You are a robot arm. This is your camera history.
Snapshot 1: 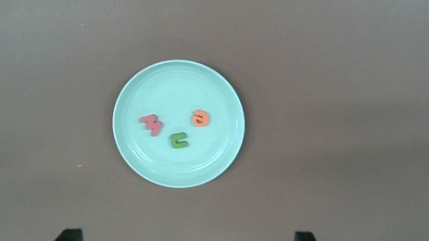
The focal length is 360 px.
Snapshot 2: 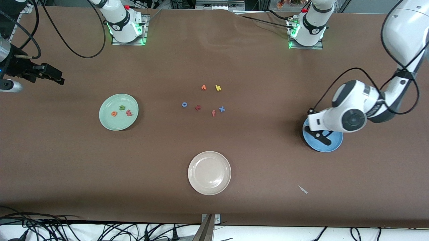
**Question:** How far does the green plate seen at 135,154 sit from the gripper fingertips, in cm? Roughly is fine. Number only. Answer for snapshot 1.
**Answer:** 41

